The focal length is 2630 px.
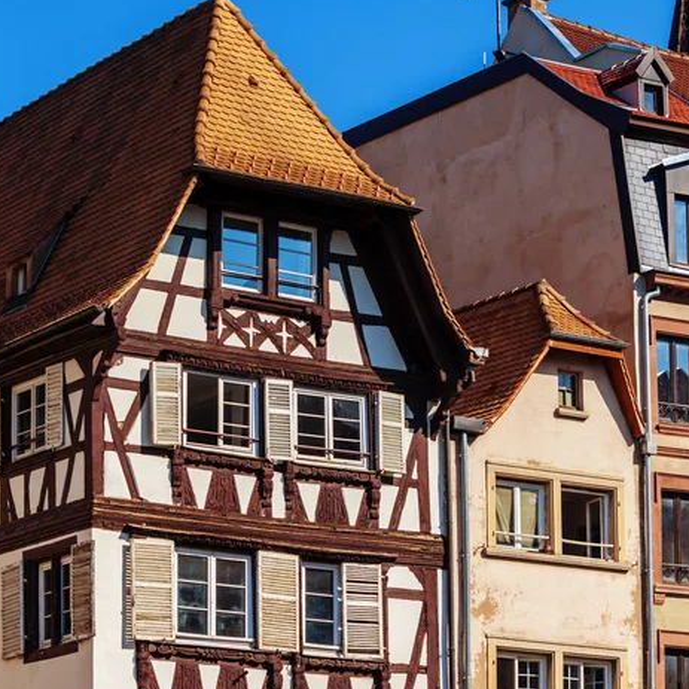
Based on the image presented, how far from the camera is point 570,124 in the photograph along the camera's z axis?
157ft

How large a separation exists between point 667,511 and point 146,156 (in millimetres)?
11111

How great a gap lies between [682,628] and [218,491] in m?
9.63

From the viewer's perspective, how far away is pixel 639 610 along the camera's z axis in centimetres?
4386

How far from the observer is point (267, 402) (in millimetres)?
39809

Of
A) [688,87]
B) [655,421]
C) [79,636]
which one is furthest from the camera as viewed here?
[688,87]

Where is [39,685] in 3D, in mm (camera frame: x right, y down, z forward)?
(-4440, 4960, 38389)

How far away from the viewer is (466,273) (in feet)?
165

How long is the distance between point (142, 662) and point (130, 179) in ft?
26.4

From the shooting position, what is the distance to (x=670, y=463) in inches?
1782

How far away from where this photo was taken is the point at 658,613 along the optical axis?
4423 centimetres

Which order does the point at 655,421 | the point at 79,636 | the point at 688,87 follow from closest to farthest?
the point at 79,636 → the point at 655,421 → the point at 688,87

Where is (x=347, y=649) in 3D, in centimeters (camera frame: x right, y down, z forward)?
(5, 461, 3977)

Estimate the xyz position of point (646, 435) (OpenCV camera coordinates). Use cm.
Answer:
(513, 154, 4464)

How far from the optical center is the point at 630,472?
44.5 m

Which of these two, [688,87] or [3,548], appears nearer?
[3,548]

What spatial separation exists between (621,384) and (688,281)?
2.70 m

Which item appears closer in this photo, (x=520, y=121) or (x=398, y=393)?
(x=398, y=393)

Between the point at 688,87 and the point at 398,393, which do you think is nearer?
the point at 398,393

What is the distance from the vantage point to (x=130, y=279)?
126ft

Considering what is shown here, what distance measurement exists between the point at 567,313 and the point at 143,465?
9355mm

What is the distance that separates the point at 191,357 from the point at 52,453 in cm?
249

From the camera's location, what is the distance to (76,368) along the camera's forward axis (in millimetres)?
39027
